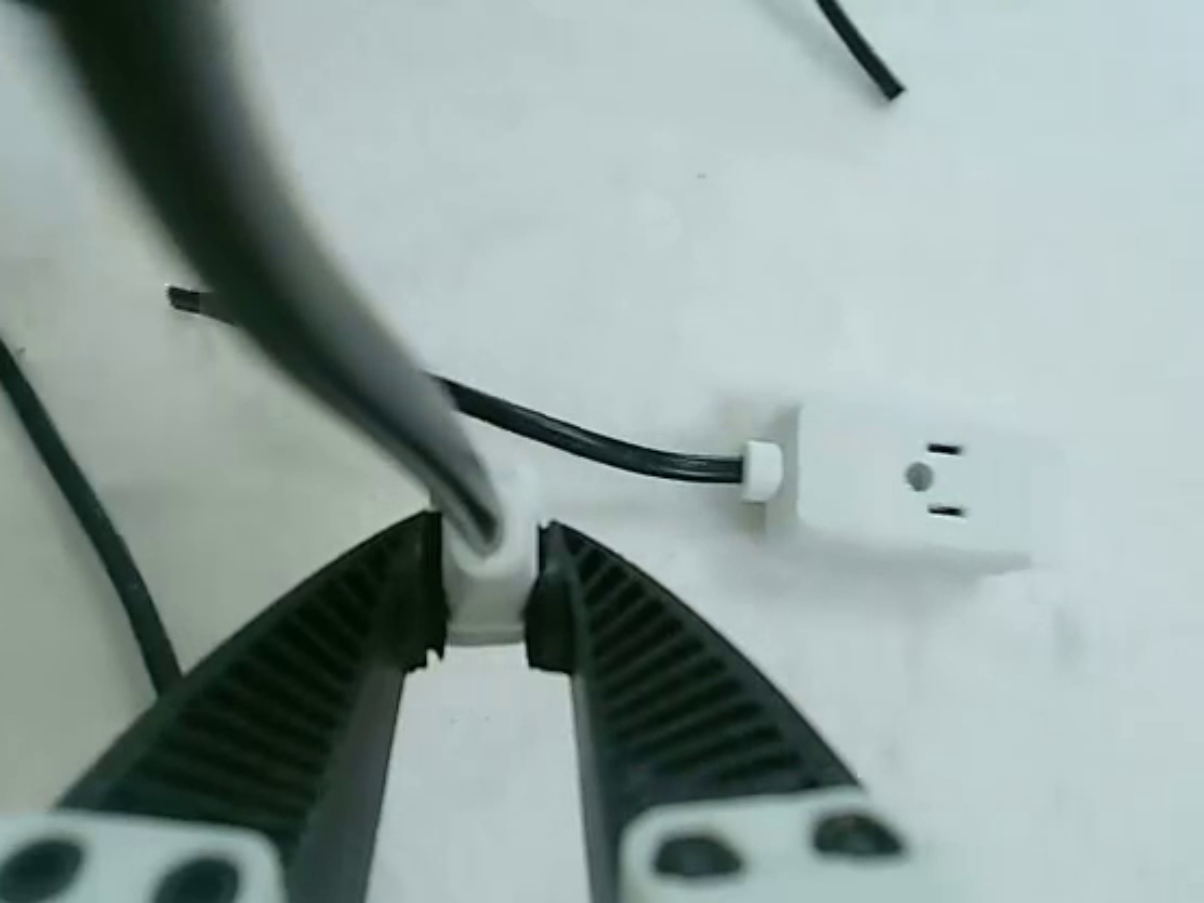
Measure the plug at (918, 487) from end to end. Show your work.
Physical size ≈ 4.7 cm
Edges: (783, 473), (1032, 500)
Apparent size = √((1032 − 783)² + (500 − 473)²) = 250 px
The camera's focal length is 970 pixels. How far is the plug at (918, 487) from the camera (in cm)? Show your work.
Depth = focal length × physical size / apparent size = 970 × 4.7 / 250 = 18.2 cm
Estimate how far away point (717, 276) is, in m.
0.215
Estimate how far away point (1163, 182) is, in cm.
22.6
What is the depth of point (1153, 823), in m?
0.187
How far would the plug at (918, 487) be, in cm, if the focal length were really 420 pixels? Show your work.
Depth = focal length × physical size / apparent size = 420 × 4.7 / 250 = 7.9 cm
